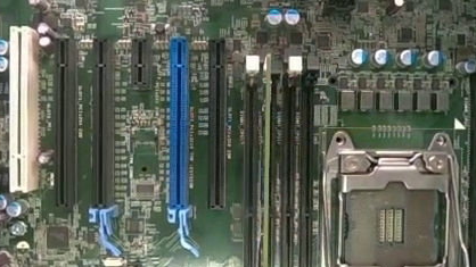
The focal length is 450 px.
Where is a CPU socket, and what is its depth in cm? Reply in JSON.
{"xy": [393, 245], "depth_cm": 24.6}
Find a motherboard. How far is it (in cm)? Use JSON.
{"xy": [195, 133], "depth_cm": 24.5}
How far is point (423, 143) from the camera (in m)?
0.25
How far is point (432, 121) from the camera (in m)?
0.25
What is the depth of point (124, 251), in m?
0.24
